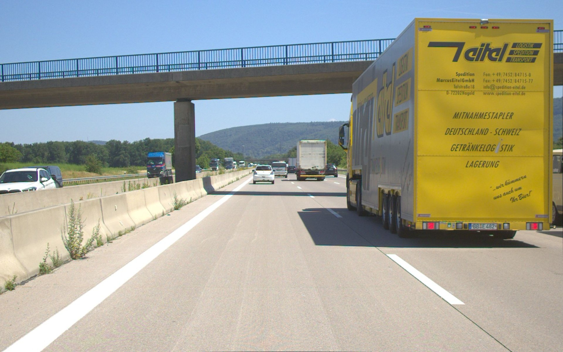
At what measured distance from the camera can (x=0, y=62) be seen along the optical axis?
182 feet

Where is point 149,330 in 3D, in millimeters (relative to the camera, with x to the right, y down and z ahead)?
(-1192, 1441, 9212)

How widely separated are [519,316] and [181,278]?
481 cm

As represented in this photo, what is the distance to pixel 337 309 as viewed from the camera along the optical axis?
1045cm

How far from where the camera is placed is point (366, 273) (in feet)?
45.6

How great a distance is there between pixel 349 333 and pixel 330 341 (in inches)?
18.6

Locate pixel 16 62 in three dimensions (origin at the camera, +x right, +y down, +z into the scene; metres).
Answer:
(-14.46, -5.99, 55.16)

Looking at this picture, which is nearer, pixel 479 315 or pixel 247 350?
pixel 247 350

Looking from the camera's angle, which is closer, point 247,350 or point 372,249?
point 247,350

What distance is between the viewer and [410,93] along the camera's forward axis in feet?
64.1

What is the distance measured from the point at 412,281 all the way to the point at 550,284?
1745mm

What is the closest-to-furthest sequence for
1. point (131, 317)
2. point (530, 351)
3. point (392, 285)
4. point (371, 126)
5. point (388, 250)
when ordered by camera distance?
point (530, 351) < point (131, 317) < point (392, 285) < point (388, 250) < point (371, 126)

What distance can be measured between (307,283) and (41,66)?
44.4 m

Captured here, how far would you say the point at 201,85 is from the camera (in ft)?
173

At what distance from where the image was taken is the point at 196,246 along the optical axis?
18.1 metres

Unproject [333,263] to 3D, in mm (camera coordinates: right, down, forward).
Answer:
(819, 1377, 15231)

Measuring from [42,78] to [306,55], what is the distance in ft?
56.5

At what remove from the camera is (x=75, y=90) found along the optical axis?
5550 centimetres

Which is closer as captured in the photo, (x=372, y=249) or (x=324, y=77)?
(x=372, y=249)

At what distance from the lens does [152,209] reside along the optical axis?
86.8 feet

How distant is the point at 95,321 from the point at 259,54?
41.3 m

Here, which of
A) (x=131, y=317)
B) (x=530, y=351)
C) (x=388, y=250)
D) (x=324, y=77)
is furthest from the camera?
(x=324, y=77)

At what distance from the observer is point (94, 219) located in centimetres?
1820
